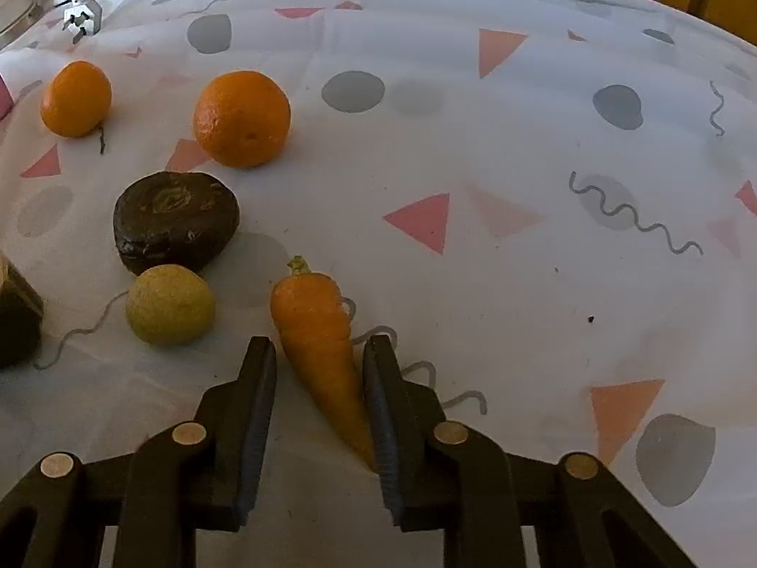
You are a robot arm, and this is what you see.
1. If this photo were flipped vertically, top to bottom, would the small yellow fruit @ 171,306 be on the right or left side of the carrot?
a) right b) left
b)
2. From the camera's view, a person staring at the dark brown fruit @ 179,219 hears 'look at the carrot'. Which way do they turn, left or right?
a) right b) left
a)
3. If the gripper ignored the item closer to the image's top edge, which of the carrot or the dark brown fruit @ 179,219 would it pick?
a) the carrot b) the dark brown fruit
a)
